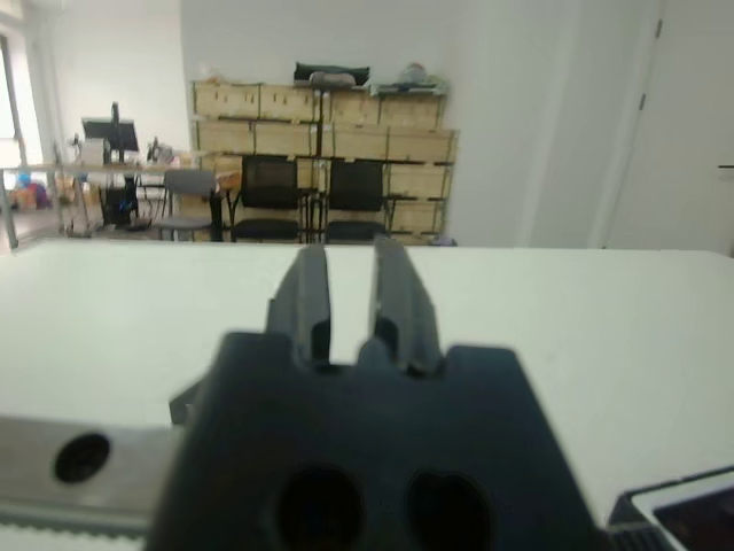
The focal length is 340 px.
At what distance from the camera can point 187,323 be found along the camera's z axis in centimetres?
34.9

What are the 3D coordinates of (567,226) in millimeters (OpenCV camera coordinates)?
(1673, -383, 2570)

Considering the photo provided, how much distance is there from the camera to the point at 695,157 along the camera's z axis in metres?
1.97

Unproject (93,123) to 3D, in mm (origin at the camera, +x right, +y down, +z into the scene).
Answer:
(-2416, -1466, 3195)

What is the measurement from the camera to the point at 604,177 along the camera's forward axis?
2471 millimetres

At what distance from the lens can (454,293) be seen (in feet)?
1.48

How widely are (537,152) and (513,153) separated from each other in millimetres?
162

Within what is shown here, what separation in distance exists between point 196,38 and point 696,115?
3558 mm

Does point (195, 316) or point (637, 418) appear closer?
point (637, 418)

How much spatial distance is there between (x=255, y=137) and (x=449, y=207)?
1723 millimetres

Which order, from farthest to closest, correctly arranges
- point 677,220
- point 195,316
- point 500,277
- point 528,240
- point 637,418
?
point 528,240 > point 677,220 > point 500,277 > point 195,316 > point 637,418

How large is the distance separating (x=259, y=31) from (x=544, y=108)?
228.6cm

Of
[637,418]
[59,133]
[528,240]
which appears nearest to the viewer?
[637,418]

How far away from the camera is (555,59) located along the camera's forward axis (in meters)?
2.31

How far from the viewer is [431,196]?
2864 mm

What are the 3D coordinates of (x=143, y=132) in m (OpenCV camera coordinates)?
(-2.266, -1.613, 3.765)

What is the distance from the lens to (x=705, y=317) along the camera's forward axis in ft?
1.34

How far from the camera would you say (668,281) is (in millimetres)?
532

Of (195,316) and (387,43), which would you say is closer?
(195,316)

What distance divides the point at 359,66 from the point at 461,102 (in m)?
0.93

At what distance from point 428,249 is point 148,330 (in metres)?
0.50

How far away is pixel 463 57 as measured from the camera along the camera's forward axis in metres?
2.54

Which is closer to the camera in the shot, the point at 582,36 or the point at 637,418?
the point at 637,418
